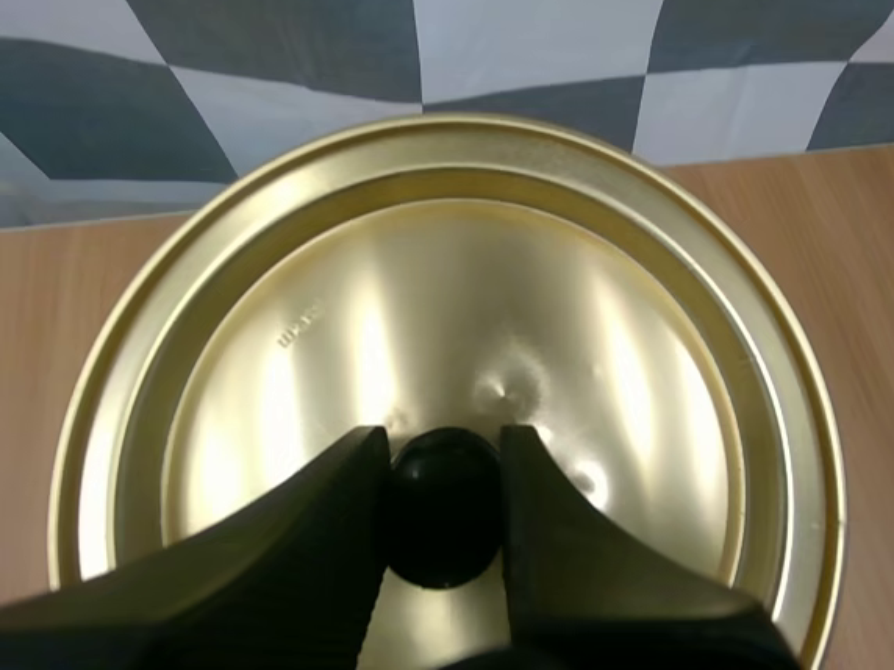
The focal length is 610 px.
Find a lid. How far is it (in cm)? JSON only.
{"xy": [480, 272], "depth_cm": 15.7}
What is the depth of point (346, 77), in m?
0.368
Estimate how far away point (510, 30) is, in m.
0.363
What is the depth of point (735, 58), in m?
0.397
